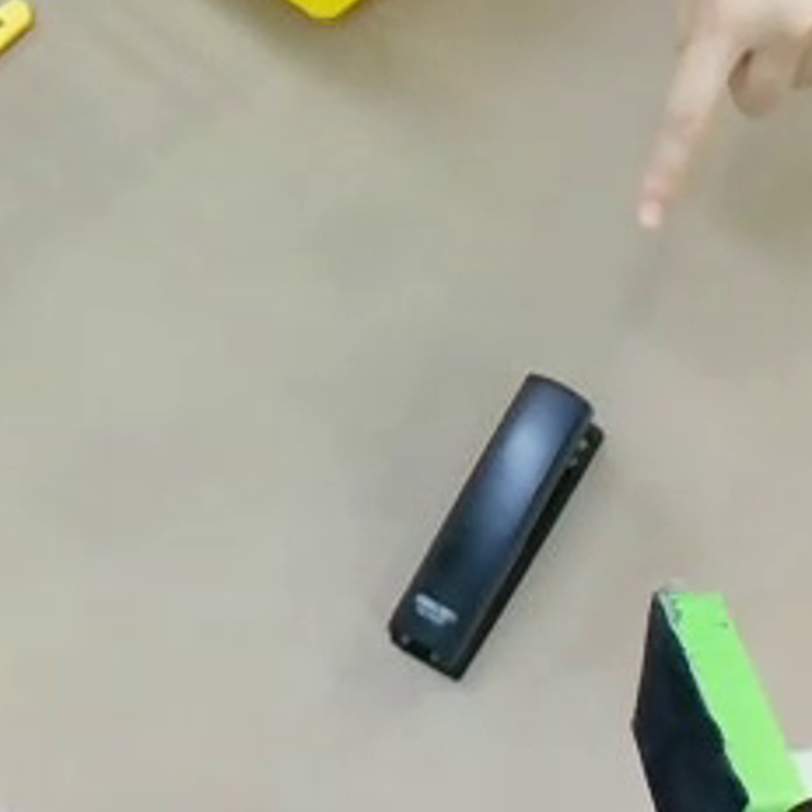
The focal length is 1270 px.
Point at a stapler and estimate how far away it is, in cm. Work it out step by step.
Location: (498, 523)
Endpoints: (416, 660), (574, 392)
Size in the image = √((574 - 416)² + (660 - 392)²) = 311 px
Actual size ≈ 11.8 cm
Distance from the camera = focal length · actual size / size in the image = 1270 · 11.8 / 311 = 48.2 cm
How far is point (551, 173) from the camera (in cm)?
58.3
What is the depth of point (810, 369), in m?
0.508
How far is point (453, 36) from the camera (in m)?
0.634
